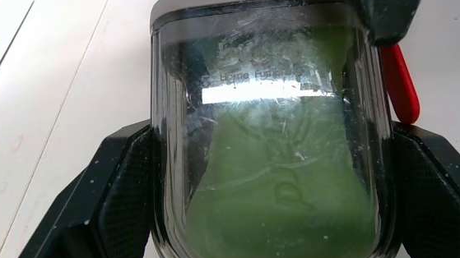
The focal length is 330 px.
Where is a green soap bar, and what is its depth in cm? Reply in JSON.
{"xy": [281, 215], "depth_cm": 7.2}
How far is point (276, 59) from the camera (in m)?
0.079
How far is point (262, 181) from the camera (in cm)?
7.4
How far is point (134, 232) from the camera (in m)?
0.073
